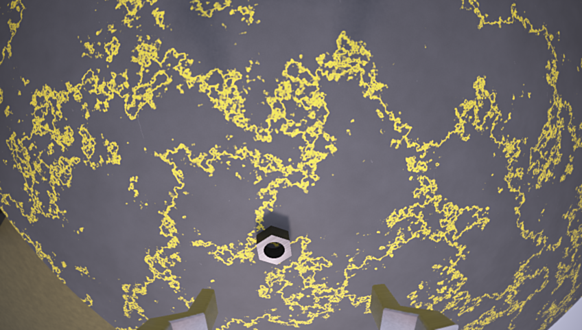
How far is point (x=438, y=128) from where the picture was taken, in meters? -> about 0.258 m
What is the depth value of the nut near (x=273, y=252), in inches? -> about 11.1 in
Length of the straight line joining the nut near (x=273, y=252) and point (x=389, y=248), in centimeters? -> about 13.2 cm
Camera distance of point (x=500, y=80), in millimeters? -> about 244 mm
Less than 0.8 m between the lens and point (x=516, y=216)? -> yes
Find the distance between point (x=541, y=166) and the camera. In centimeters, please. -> about 29.1 cm
